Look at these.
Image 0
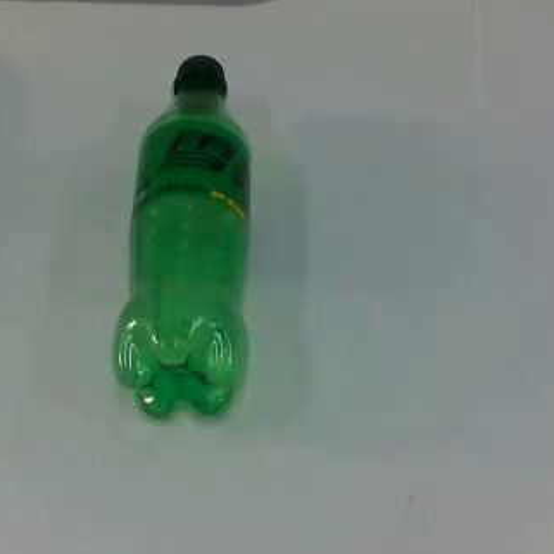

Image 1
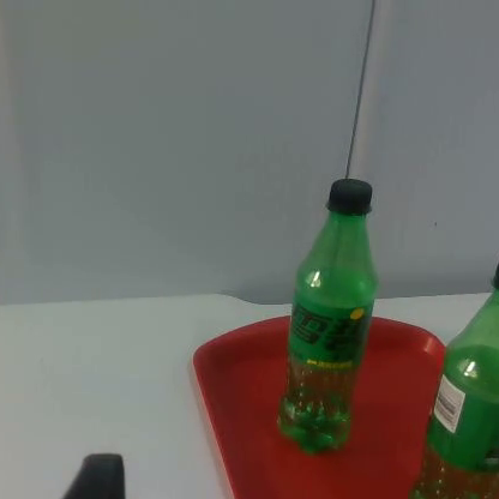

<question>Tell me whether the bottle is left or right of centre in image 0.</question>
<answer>Left</answer>
